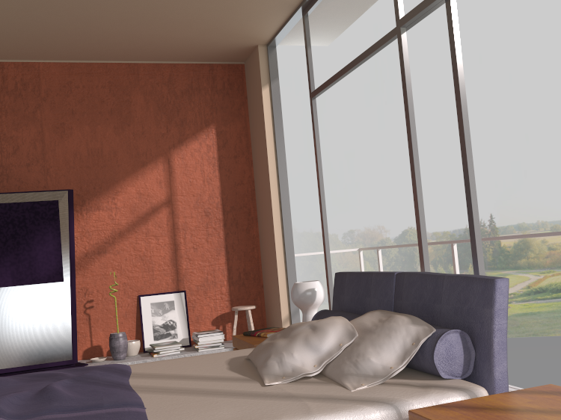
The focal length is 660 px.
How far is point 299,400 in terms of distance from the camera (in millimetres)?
2381

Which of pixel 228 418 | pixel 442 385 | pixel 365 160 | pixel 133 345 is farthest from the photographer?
pixel 365 160

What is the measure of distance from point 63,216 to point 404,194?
18.1 m

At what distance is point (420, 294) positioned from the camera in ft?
9.82

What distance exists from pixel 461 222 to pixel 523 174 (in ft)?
8.38

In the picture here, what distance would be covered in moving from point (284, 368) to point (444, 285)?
77 centimetres

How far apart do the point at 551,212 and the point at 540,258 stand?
152 centimetres

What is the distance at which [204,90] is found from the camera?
6.92 meters

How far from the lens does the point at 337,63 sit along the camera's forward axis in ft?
78.9

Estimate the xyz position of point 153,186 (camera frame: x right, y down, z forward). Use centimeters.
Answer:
(-126, -24, 669)

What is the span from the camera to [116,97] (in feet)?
21.9

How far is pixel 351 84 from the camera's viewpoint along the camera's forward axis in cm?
2383

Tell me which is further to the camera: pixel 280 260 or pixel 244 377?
pixel 280 260

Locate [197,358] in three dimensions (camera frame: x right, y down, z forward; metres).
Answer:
(-0.45, 0.82, 3.68)

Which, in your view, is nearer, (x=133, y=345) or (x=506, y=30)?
(x=133, y=345)

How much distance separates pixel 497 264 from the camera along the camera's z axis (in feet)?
71.2

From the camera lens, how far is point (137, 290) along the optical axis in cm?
656

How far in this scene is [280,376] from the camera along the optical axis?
2789mm

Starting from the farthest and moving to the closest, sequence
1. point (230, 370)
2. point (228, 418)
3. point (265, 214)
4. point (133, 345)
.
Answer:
1. point (265, 214)
2. point (133, 345)
3. point (230, 370)
4. point (228, 418)

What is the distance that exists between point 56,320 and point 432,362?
13.9ft

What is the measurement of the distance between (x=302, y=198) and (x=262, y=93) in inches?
709

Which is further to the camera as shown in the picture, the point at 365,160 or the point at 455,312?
the point at 365,160

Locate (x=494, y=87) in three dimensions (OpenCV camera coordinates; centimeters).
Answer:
(716, -411, 2187)
